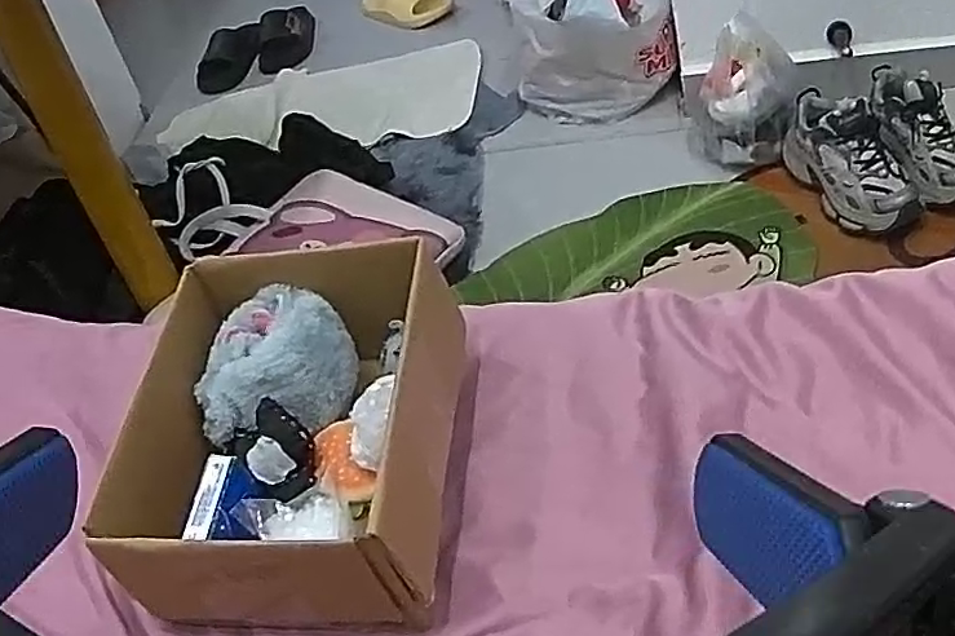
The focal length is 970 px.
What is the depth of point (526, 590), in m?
0.453
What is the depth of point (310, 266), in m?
0.565
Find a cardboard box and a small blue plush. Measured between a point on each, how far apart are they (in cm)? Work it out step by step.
Cardboard box: pixel (379, 575), depth ≈ 41.0 cm
Small blue plush: pixel (286, 348), depth ≈ 53.4 cm
Offset in the image plane ≈ 10.0 cm
Depth offset = 53.4 - 41.0 = 12.4 cm
Distance = sqrt(offset in the image plane^2 + depth offset^2) = sqrt(10.0^2 + 12.4^2) = 15.9 cm
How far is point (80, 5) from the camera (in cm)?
188.3
